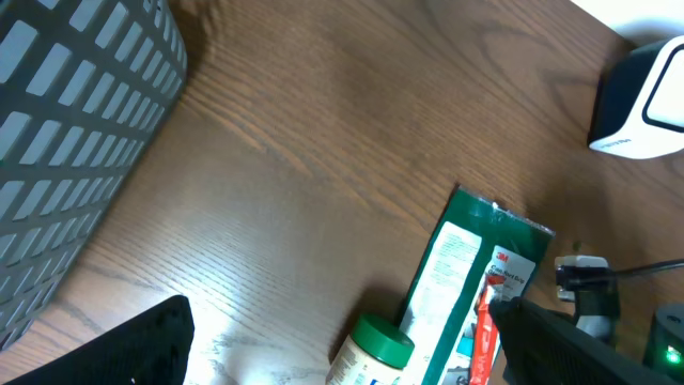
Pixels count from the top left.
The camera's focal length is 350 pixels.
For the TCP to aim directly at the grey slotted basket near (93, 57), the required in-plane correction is 5.3 inches left and 2.2 inches up.
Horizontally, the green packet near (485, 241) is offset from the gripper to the right.
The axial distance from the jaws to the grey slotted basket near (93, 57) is 5.1 inches.
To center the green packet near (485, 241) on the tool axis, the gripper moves 6.6 inches right and 6.3 inches down.
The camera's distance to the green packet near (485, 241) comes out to 16.2 inches.
